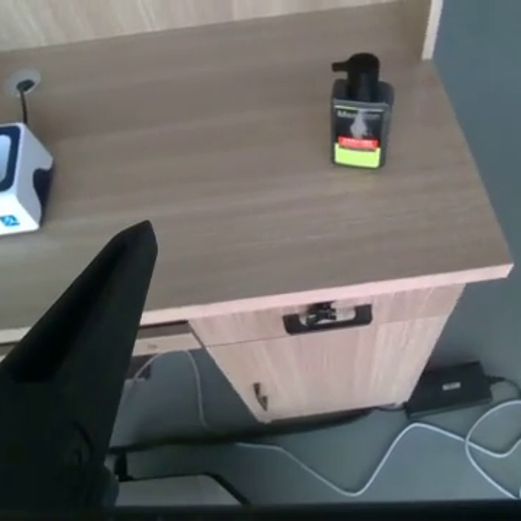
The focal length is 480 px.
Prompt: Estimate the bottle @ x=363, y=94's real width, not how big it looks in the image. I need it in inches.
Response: 2.4

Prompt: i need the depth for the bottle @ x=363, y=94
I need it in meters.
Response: 0.471

